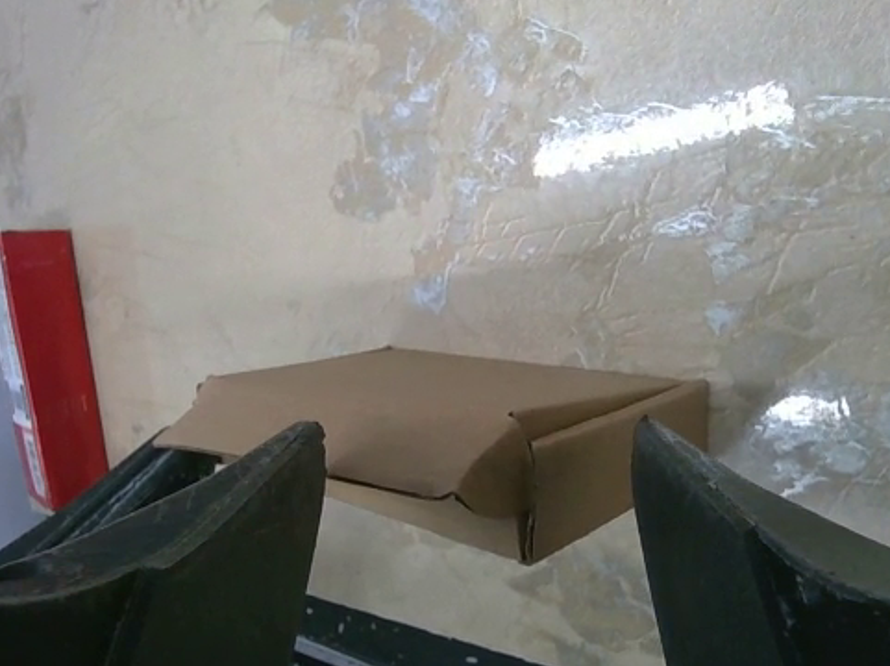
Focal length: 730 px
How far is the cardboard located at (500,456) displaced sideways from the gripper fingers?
Right 5 mm
